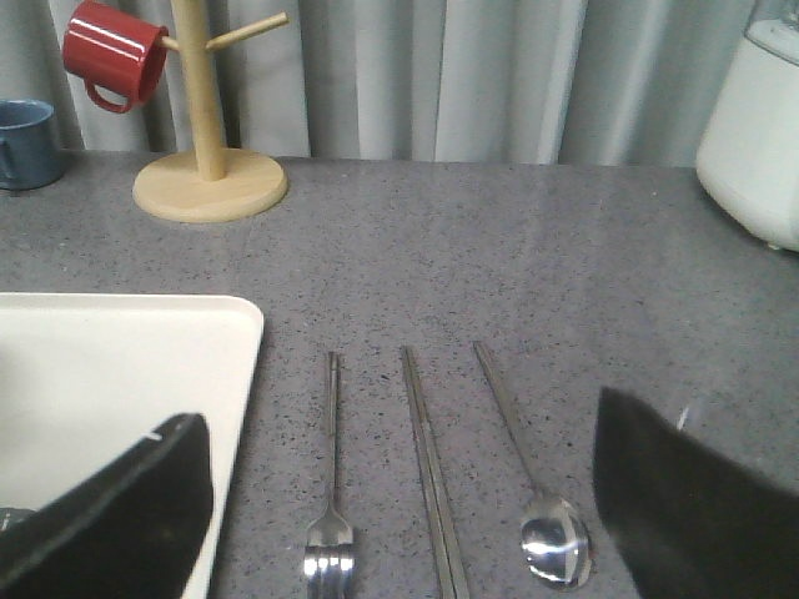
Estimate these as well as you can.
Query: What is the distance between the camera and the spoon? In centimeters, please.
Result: 34.4
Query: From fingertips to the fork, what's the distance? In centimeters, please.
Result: 23.4
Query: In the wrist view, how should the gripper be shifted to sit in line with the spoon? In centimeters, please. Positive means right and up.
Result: 7.4, -16.2
